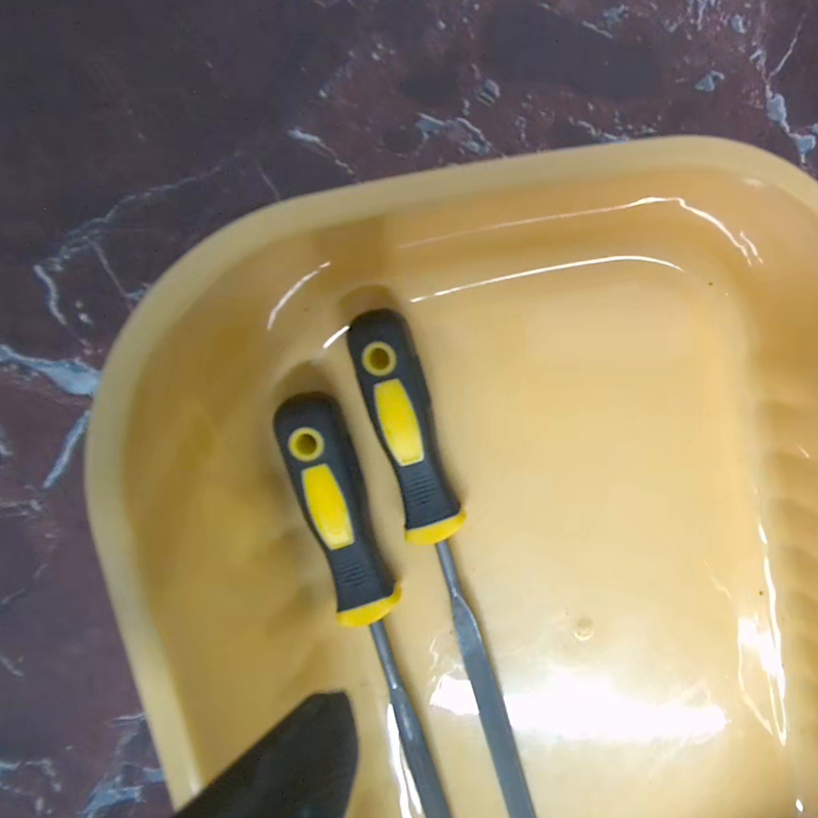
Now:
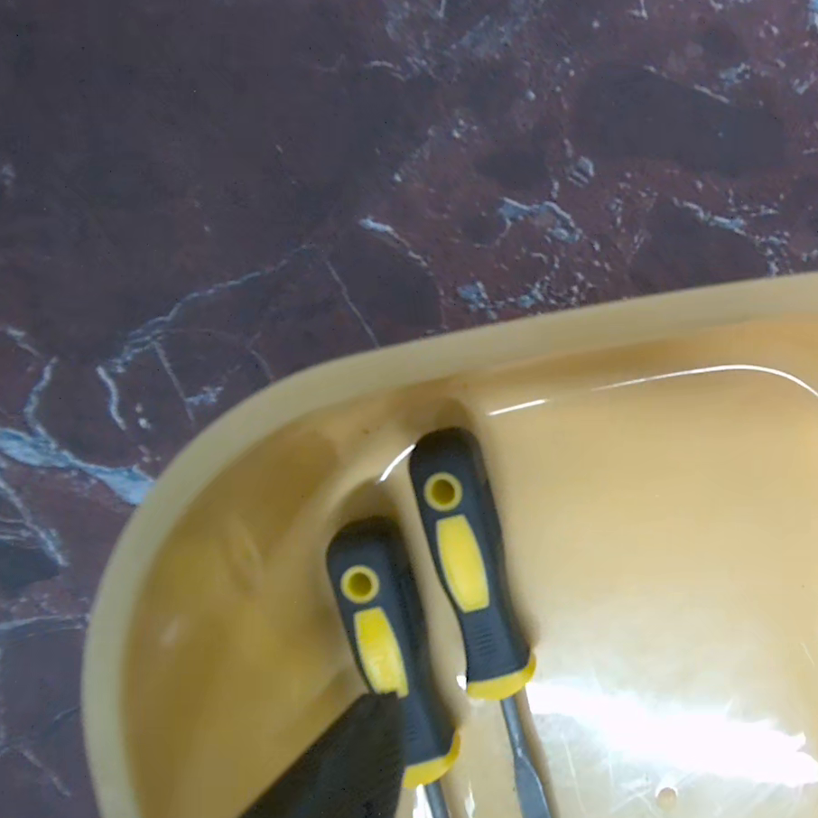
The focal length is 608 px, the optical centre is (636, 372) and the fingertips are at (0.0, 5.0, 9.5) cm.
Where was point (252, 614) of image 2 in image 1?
[209, 472]
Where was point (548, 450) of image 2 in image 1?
[468, 332]
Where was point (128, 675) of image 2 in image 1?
[127, 498]
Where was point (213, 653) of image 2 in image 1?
[181, 501]
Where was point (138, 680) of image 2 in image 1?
[133, 502]
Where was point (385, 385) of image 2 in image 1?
[322, 232]
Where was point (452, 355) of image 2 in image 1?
[378, 201]
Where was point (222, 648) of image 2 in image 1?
[187, 499]
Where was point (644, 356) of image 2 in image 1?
[545, 238]
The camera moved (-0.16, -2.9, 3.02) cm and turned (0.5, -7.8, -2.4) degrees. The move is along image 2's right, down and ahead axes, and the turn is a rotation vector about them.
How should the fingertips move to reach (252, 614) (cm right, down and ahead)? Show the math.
Same point in image 1: (209, 472)
Lens distortion: small
Without the rotation = (209, 472) rotated by (-0.5, 7.8, 2.4) degrees = (319, 454)
Disparity in y = 454 − 614 = -160 px
Pixels from centre = 454 − 372 = 82 px
Depth = (focal length × move down − pixels from centre × move ahead) ÷ disparity = (608 × (-2.9) − 82 × 3.02) ÷ (-160) = (-1763.2 − 247.64) ÷ (-160) = -2010.84 ÷ (-160) = 12.6 cm
Right of the camera ≈ -8.0 cm
Down from the camera ≈ 4.7 cm
Offset = (right, down, depth) − fingertips = (-8.0, 4.7, 12.6) − (0.0, 5.0, 9.5) = (-8.0, -0.3, 3.1) cm
Between the fingers? no
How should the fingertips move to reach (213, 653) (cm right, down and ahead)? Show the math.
Same point in image 1: (181, 501)
Lens distortion: small
Without the rotation = (181, 501) rotated by (-0.5, 7.8, 2.4) degrees = (294, 479)
Disparity in y = 479 − 653 = -174 px
Pixels from centre = 479 − 372 = 107 px
Depth = (focal length × move down − pixels from centre × move ahead) ÷ disparity = (608 × (-2.9) − 107 × 3.02) ÷ (-174) = (-1763.2 − 323.14) ÷ (-174) = -2086.34 ÷ (-174) = 12.0 cm
Right of the camera ≈ -8.4 cm
Down from the camera ≈ 5.2 cm
Offset = (right, down, depth) − fingertips = (-8.4, 5.2, 12.0) − (0.0, 5.0, 9.5) = (-8.4, 0.2, 2.5) cm
Between the fingers? no
